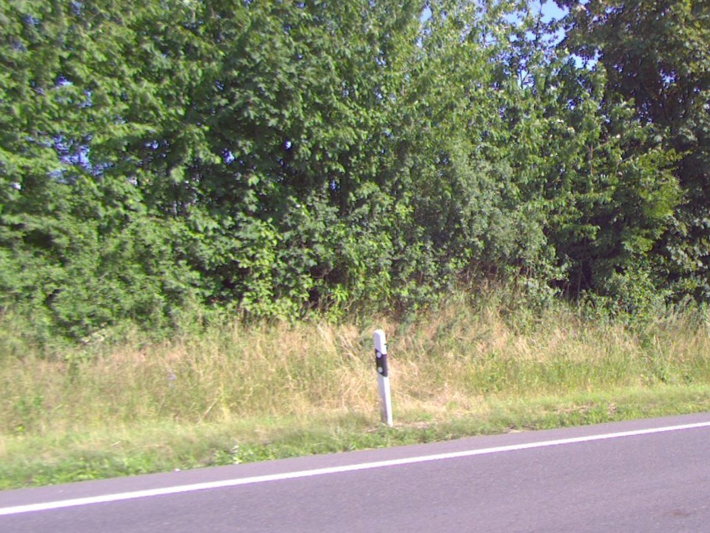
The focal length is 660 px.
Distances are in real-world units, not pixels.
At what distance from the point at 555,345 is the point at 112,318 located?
23.5ft

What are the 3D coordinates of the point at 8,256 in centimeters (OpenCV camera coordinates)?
(-429, -10, 916)

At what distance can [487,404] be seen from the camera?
8357 millimetres

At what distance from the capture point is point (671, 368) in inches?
437

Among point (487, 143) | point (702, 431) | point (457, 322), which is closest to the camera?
point (702, 431)

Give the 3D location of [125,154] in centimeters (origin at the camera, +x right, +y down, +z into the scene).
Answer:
(-337, -159, 1070)

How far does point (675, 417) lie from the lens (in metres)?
7.72

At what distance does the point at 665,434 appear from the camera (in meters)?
6.81

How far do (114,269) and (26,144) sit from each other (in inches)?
84.6

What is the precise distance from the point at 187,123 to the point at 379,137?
3131 millimetres

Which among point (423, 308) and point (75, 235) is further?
point (423, 308)

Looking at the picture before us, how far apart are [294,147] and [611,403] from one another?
5.89 m

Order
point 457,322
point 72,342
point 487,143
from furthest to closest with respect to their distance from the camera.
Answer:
1. point 487,143
2. point 457,322
3. point 72,342

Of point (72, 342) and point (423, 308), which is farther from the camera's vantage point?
point (423, 308)

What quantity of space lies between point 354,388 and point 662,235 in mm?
8852

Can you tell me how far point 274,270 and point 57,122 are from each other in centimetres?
356

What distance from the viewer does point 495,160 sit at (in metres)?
13.4

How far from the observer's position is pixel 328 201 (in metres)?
11.6

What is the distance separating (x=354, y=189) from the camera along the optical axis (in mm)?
11477

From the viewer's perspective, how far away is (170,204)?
10.9 metres

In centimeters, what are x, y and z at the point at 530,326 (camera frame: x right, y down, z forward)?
(327, 107, 1202)

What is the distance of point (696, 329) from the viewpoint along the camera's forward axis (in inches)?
519

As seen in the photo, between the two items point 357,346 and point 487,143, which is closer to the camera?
point 357,346
